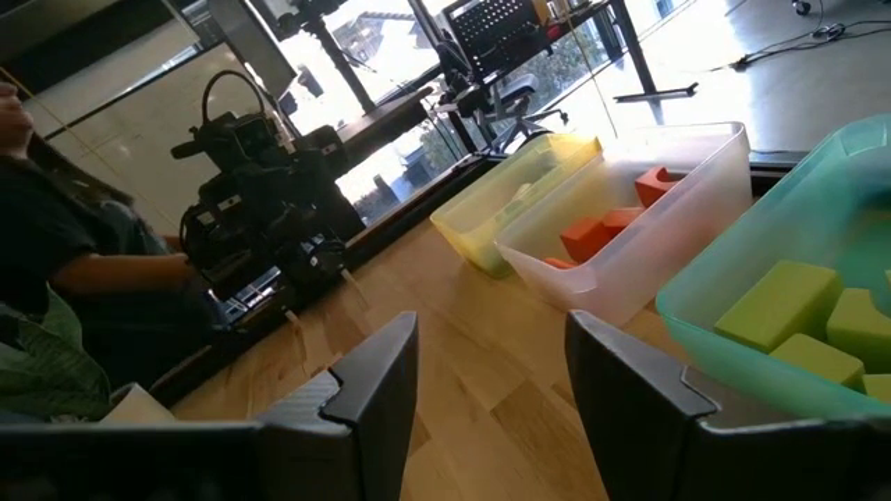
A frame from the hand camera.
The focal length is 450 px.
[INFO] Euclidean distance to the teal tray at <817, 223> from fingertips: 277 mm
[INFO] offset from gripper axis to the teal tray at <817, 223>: 216 mm to the right and 25 mm down
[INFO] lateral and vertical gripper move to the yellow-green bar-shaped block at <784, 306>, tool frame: 163 mm to the right and 53 mm down
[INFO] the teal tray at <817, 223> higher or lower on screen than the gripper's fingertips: higher
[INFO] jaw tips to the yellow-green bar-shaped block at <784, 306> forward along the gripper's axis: 114 mm
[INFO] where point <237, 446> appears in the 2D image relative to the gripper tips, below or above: below
